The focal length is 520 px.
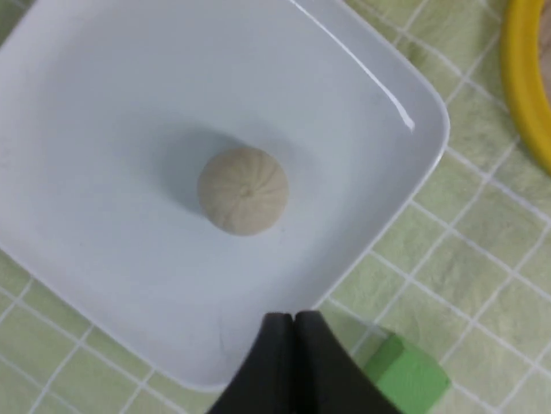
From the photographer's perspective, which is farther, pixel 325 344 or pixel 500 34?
pixel 500 34

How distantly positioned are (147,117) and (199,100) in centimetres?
3.4

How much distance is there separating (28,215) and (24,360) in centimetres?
9.5

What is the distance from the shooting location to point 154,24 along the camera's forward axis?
0.319 metres

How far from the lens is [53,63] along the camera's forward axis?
31.5cm

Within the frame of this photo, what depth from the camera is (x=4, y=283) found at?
1.100ft

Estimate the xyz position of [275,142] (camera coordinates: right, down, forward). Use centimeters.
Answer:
(0.0, -4.0, 32.2)

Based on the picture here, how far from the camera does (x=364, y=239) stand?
0.313m

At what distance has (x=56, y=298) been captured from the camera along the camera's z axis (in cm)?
33.6

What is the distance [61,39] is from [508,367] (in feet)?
1.122

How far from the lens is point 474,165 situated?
1.073ft

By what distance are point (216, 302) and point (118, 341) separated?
0.216ft

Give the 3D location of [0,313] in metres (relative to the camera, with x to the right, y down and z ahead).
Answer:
(-0.178, 0.069, 0.336)

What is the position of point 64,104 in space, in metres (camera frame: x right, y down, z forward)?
(-0.130, -0.063, 0.323)

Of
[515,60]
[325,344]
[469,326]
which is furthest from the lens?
[469,326]

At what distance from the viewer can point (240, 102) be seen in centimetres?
32.1

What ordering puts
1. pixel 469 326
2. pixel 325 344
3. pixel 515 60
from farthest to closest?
1. pixel 469 326
2. pixel 515 60
3. pixel 325 344

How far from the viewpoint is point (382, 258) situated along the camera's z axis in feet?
1.085

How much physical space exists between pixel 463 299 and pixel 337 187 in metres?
0.107

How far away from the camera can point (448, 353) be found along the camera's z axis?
333mm

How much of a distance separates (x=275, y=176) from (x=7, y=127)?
16.9cm

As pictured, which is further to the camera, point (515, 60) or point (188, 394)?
point (188, 394)

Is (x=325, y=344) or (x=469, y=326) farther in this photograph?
(x=469, y=326)
